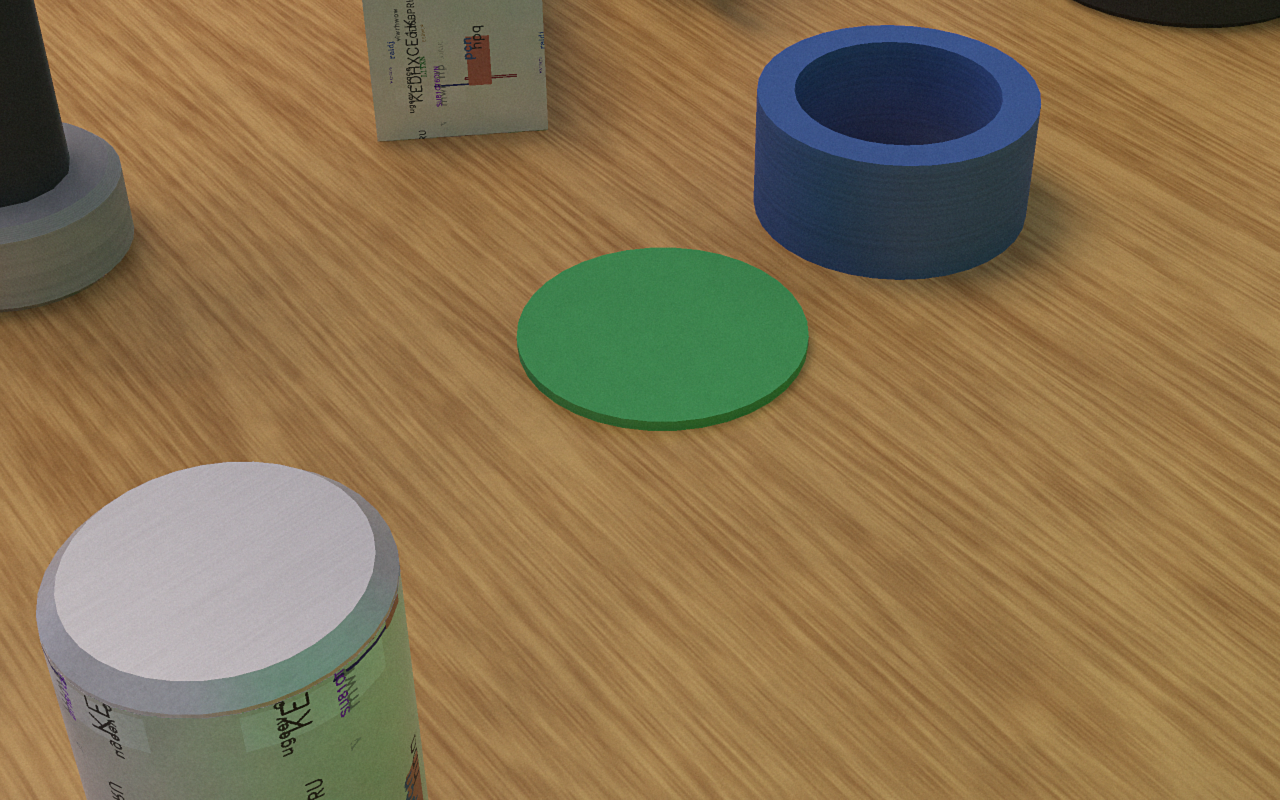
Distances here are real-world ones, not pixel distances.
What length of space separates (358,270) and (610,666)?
0.721 ft

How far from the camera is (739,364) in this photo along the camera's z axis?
0.645m

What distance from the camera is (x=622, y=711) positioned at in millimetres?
530

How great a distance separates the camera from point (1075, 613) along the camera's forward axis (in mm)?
557

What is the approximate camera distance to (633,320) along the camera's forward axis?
0.666 metres

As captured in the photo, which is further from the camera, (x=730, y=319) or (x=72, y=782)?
(x=730, y=319)

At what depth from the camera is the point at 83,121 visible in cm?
78.4

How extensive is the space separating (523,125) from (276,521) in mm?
434

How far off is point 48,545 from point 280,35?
1.079 ft

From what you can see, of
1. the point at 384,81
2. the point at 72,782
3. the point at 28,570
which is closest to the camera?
the point at 72,782

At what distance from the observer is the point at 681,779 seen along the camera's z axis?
1.675ft

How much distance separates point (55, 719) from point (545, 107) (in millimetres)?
338

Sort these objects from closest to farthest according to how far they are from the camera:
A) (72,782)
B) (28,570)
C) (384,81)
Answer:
(72,782) < (28,570) < (384,81)

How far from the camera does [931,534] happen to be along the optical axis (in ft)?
1.918

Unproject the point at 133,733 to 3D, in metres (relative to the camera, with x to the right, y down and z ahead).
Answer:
(-0.088, 0.058, 0.332)

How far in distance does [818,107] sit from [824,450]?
0.176 metres

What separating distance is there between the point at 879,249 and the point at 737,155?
9.9cm

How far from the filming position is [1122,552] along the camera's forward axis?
0.577m

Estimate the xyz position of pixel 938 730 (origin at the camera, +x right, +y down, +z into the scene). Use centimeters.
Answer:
(8.2, 9.1, 52.3)

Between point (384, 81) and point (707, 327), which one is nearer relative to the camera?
point (707, 327)

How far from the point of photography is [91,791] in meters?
0.357

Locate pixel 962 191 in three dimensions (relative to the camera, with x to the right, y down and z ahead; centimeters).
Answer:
(11.3, -7.3, 67.1)

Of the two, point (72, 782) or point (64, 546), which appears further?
point (72, 782)
